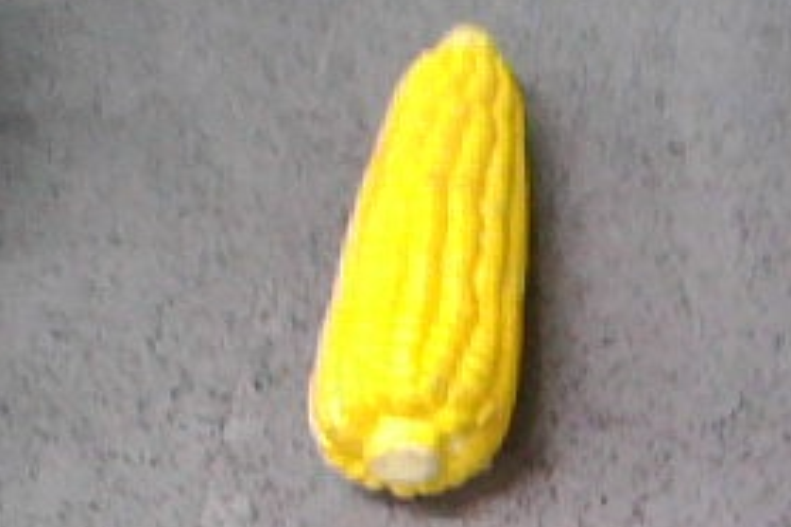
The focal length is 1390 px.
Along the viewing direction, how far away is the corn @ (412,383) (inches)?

Roughly 12.8 in from the viewpoint.

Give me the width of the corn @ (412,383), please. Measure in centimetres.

roughly 4.8 cm

